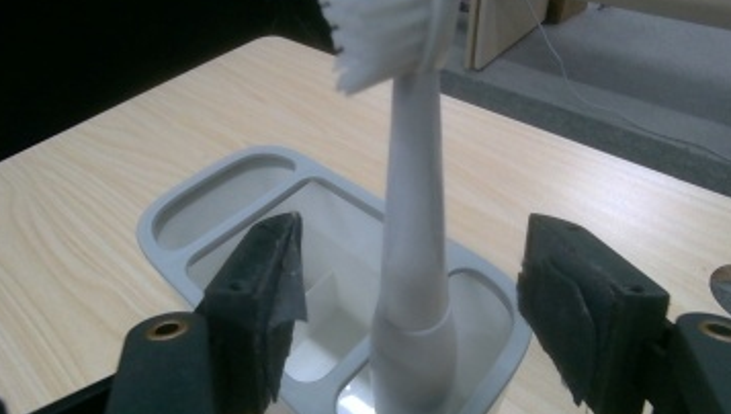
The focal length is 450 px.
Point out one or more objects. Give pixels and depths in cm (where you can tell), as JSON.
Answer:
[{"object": "toothbrush", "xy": [414, 224]}, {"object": "holder", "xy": [181, 210], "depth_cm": 19.3}]

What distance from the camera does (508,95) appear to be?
5.326 ft

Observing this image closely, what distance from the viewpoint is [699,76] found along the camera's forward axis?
1.641 meters

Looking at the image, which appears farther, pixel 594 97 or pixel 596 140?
pixel 594 97

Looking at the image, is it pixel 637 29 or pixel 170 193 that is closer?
pixel 170 193

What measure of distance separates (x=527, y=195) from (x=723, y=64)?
1920mm

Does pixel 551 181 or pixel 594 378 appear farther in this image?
pixel 551 181

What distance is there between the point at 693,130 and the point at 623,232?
56.89 inches

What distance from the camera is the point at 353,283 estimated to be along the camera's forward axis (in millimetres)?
241

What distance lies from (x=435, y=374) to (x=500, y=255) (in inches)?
8.15

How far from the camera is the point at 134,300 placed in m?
0.292

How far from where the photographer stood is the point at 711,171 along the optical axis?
129.1cm

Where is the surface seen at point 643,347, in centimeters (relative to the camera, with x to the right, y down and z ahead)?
(4.4, 2.2, 6.9)

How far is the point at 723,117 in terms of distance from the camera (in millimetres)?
1457

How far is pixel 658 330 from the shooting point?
0.224 feet

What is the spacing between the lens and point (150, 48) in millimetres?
962

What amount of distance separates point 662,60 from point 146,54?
71.97 inches

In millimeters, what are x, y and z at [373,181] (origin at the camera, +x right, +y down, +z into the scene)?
(7, -21, 363)
